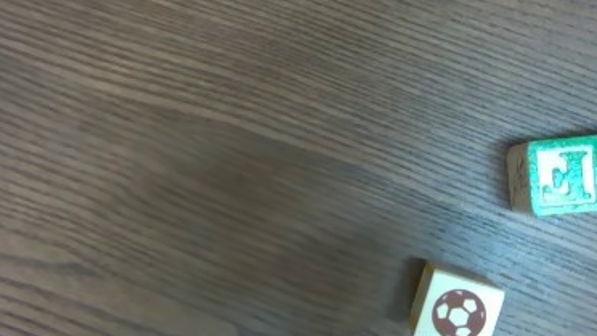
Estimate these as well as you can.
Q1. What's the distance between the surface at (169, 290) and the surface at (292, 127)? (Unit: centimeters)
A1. approx 9.5 cm

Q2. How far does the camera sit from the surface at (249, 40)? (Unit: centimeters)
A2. Maybe 25.0 cm.

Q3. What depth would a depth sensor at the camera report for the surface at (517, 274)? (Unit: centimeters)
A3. The camera is 22.7 cm from the surface at (517, 274).

